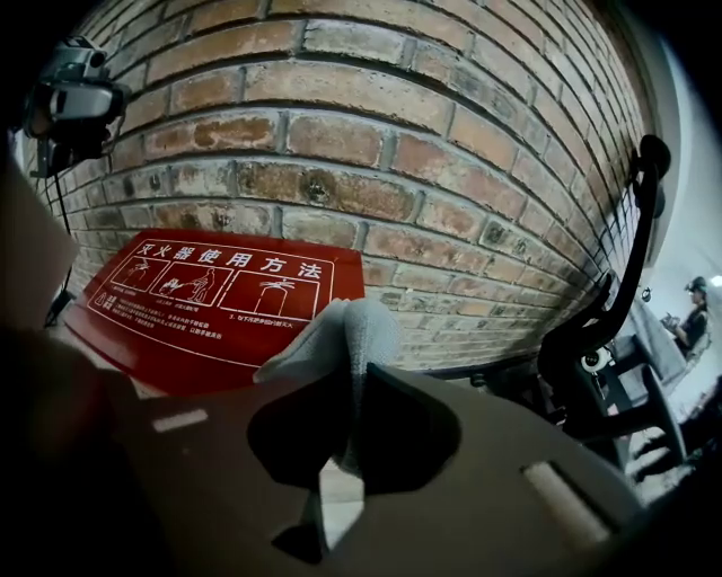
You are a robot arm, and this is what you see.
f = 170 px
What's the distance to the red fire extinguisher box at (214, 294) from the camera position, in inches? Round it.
5in.
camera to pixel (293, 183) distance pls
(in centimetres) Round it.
18cm.
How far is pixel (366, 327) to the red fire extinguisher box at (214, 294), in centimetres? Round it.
13cm.
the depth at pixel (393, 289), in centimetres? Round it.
30cm.
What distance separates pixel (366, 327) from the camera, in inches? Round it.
4in.
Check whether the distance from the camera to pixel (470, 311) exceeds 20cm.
Yes.
